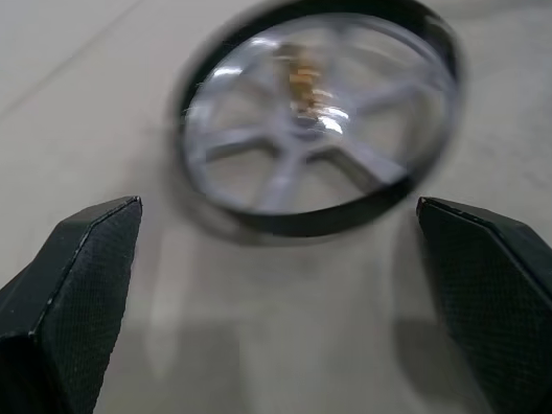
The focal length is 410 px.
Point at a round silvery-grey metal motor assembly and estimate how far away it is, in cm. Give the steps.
Location: (317, 112)
Edge pixels: (177, 133), (459, 93)
Apparent span = sqrt((459 - 177)^2 + (133 - 93)^2) = 285 px
Actual span ≈ 8.8 cm
Depth = focal length * actual span / apparent span = 410 * 8.8 / 285 = 12.7 cm
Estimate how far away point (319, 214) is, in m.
0.10
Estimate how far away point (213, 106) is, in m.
0.15
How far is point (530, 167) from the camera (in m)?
0.10
